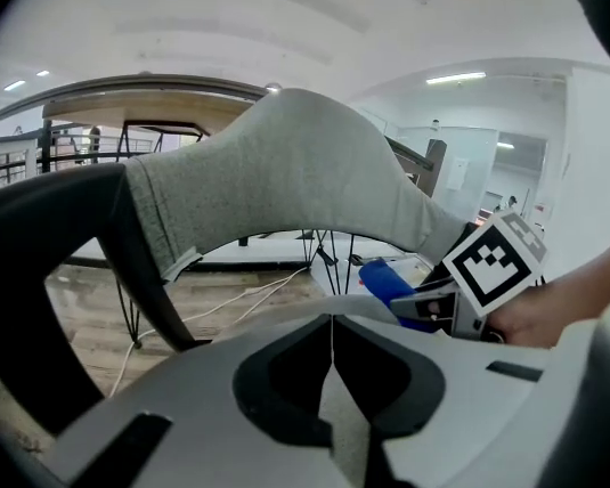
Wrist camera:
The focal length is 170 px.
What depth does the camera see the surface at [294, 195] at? about 29.4 centimetres
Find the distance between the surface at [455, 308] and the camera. about 12.5 centimetres
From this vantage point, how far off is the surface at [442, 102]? about 220.0 centimetres
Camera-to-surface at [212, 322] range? about 67.6 centimetres
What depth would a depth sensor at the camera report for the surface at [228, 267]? about 98.0 centimetres
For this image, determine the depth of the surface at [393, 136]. about 362.8 centimetres
